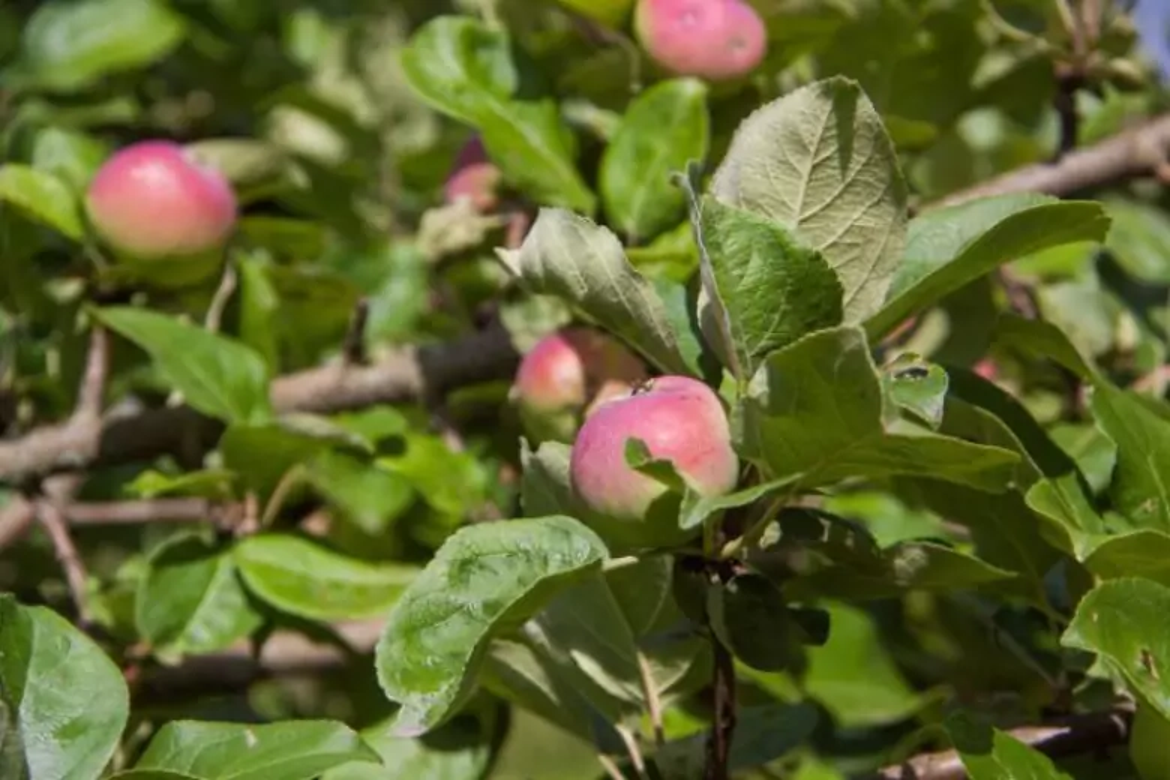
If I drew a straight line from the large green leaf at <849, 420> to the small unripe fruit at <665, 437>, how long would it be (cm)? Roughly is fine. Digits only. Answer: 6
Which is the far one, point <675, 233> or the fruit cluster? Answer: point <675, 233>
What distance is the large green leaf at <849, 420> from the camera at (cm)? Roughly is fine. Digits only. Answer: 67
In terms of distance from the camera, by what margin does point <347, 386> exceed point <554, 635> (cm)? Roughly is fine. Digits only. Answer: 24
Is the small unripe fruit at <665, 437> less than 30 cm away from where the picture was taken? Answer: No
